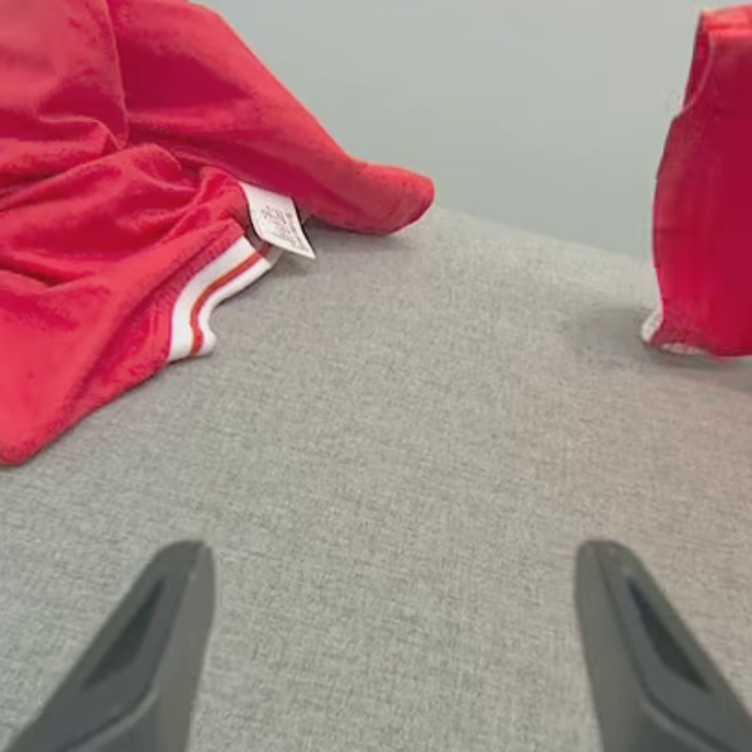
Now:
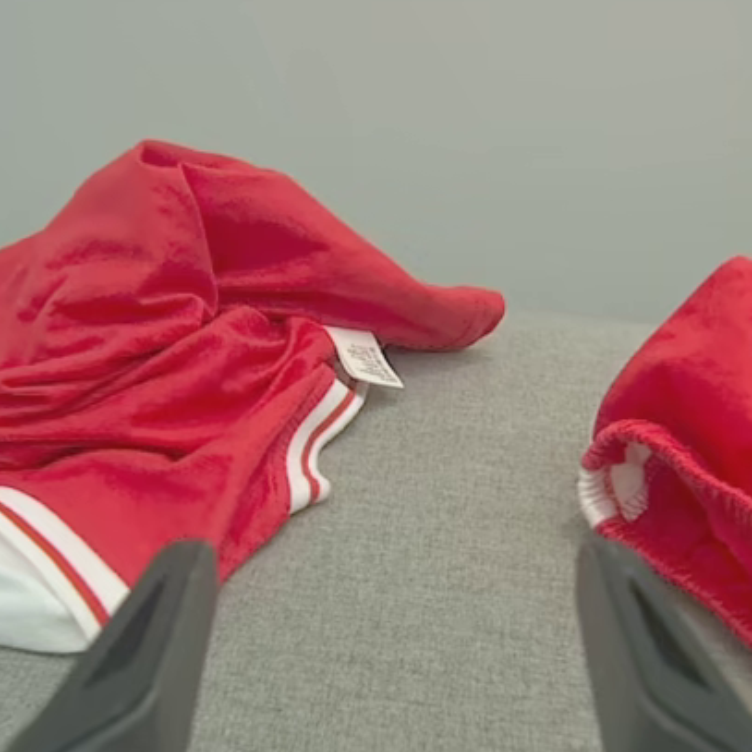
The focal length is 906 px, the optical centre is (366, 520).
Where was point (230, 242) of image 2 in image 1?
[146, 76]
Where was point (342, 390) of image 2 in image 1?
[248, 249]
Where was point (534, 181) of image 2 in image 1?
[507, 94]
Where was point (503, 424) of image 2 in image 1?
[409, 310]
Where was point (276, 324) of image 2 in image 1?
[187, 171]
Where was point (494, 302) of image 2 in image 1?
[423, 187]
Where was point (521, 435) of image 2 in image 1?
[425, 323]
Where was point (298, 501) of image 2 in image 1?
[178, 350]
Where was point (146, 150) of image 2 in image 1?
out of view
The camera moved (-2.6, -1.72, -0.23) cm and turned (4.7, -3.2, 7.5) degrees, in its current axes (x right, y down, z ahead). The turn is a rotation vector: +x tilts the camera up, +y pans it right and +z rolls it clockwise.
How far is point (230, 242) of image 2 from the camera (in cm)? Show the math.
Same point in image 1: (146, 76)
Lens distortion: small
With the camera's turn undone = (146, 76) rotated by (-4.7, 3.2, -7.5) degrees = (157, 197)
Shift in x = 157 − 230 = -73 px
Pixels from centre = 157 − 366 = -209 px
Depth = (focal length × move right − pixels from centre × move ahead) / shift = (906 × (-2.6) − (-209) × (-0.23)) / (-73) = (-2355.6 − 48.07) / (-73) = -2403.67 / (-73) = 32.9 cm
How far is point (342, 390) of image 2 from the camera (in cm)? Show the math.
Same point in image 1: (248, 249)
Lens distortion: small
With the camera's turn undone = (248, 249) rotated by (-4.7, 3.2, -7.5) degrees = (272, 343)
Shift in x = 272 − 342 = -70 px
Pixels from centre = 272 − 366 = -94 px
Depth = (focal length × move right − pixels from centre × move ahead) / shift = (906 × (-2.6) − (-94) × (-0.23)) / (-70) = (-2355.6 − 21.62) / (-70) = -2377.22 / (-70) = 34.0 cm
